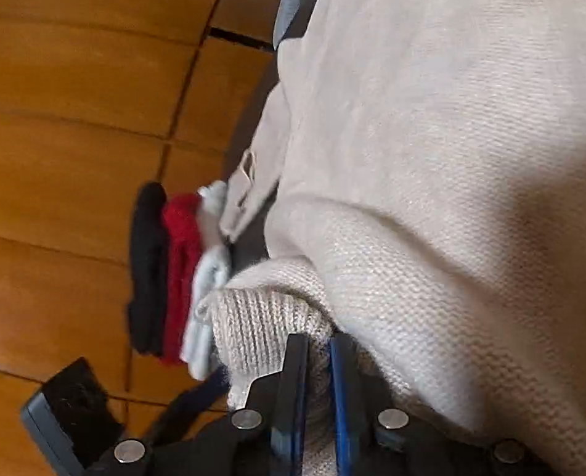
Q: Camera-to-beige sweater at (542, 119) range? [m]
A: 0.071
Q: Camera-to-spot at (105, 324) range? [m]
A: 0.977
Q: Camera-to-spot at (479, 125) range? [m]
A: 0.093
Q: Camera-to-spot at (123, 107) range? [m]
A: 1.095
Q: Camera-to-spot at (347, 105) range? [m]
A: 0.197
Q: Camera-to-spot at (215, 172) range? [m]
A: 1.157
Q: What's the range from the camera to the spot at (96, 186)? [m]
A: 1.032
